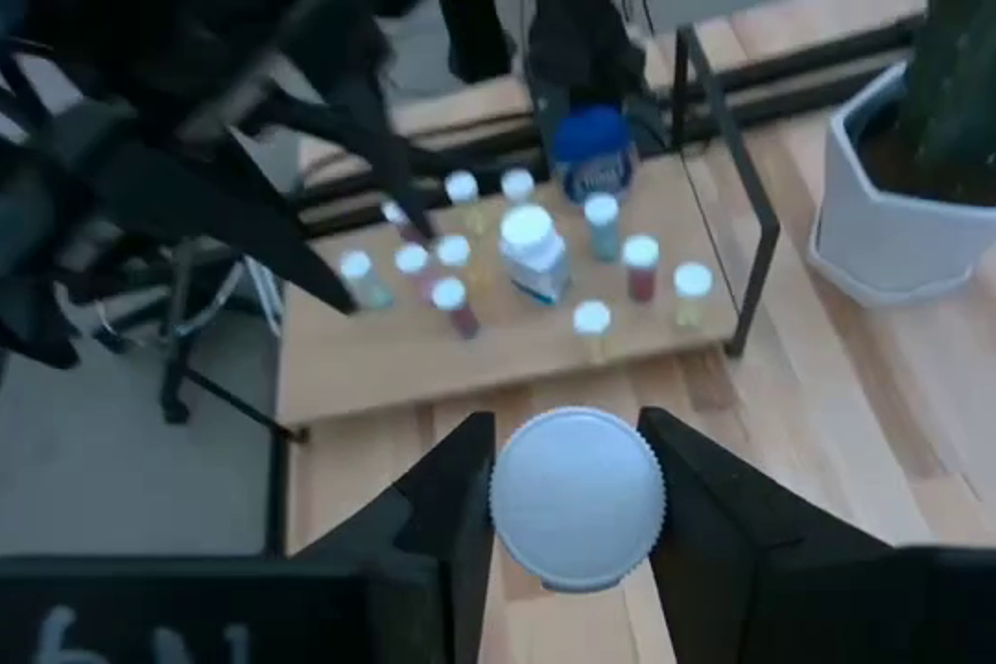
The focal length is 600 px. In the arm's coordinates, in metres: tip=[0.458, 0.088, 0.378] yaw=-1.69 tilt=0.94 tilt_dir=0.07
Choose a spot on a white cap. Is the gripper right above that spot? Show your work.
White cap: pixel (576, 491)
Spot straight below the gripper: (562, 438)
Offset right in the picture ≈ 0.004 m
Offset up in the picture ≈ -0.015 m
Picture right, in the arm's axes = (cos(yaw), sin(yaw)) = (cos(-1.69), sin(-1.69)) = (-0.119, -0.993)
Picture up, in the arm's axes = (-sin(yaw), cos(yaw)) = (0.993, -0.119)
Move = offset right · picture right + offset up · picture up = 0.004 · (-0.119, -0.993) + (-0.015) · (0.993, -0.119) = (-0.015, -0.002) m
New position = tip + move = (0.458, 0.088) + (-0.015, -0.002) = (0.443, 0.086) m
Length of the move = √((-0.015)² + (-0.002)²) = 0.015 m
Lined up (within 0.02 m)? 0.015 < 0.02, so yes
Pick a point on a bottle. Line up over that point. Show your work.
Bottle: pixel (535, 260)
Spot straight below the gripper: (562, 438)
Offset right in the picture ≈ -0.050 m
Offset up in the picture ≈ 0.253 m
Picture right, in the arm's axes = (cos(yaw), sin(yaw)) = (cos(-1.69), sin(-1.69)) = (-0.119, -0.993)
Picture up, in the arm's axes = (-sin(yaw), cos(yaw)) = (0.993, -0.119)
Move = offset right · picture right + offset up · picture up = -0.050 · (-0.119, -0.993) + 0.253 · (0.993, -0.119) = (0.257, 0.020) m
New position = tip + move = (0.458, 0.088) + (0.257, 0.020) = (0.715, 0.108) m
Length of the move = √(0.257² + 0.020²) = 0.258 m
Lined up already (within 0.02 m)? 0.258 ≥ 0.02, so no
